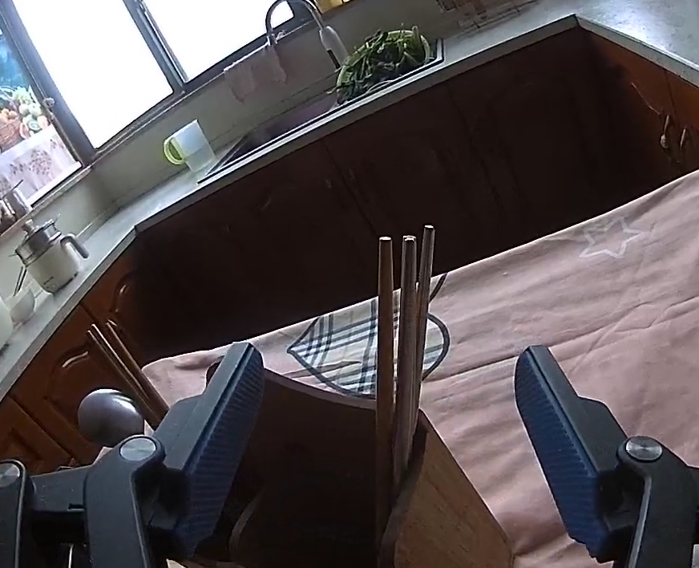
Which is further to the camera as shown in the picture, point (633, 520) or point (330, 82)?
point (330, 82)

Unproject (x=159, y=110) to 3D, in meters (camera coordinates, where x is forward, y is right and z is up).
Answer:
(1.936, -0.835, 0.726)

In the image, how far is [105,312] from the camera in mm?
1301

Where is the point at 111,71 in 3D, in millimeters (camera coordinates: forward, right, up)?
(1950, -1126, 945)

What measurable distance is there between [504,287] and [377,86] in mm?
928

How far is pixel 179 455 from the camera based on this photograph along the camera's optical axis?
82 mm

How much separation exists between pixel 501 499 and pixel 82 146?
2482 mm

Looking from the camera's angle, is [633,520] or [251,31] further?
[251,31]

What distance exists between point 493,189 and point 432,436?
1.133 meters

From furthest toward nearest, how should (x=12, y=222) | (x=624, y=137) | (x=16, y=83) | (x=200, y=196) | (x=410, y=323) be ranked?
(x=16, y=83) → (x=12, y=222) → (x=200, y=196) → (x=624, y=137) → (x=410, y=323)

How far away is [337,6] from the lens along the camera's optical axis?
1476 mm

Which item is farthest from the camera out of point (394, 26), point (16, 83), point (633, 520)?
point (16, 83)

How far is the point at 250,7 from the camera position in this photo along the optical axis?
1725 millimetres

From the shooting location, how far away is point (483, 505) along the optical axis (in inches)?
8.59

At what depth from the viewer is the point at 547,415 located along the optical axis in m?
0.093

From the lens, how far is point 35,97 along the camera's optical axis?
76.74 inches

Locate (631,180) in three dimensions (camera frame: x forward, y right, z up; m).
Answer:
(1.042, 0.683, 0.236)

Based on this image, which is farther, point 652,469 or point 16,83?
point 16,83

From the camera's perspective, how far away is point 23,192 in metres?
1.811

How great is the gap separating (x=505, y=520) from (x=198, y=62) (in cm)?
209.4

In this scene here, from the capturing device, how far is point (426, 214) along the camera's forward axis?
130.5 centimetres

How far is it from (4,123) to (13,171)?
0.240 metres

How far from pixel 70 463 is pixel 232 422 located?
1.238 meters
